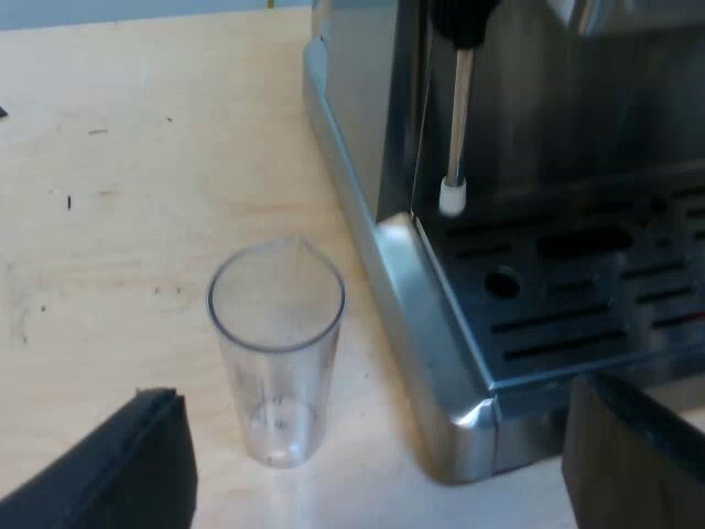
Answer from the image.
extra camera distance the wooden table located at (132,165) compared to the spot at pixel (98,357): 8.9 cm
camera-nearest of the spot at pixel (147,265) and the spot at pixel (297,28): the spot at pixel (147,265)
depth separation the spot at pixel (334,300) to the espresso machine located at (364,109): 8.6 cm
range the wooden table located at (132,165) to the spot at pixel (376,465): 25.9 cm
camera range to the spot at pixel (376,465): 33.3 cm
the spot at pixel (250,422) depth: 29.7 cm
real distance the spot at pixel (147,265) to the espresso machine located at (364,109): 16.0 cm
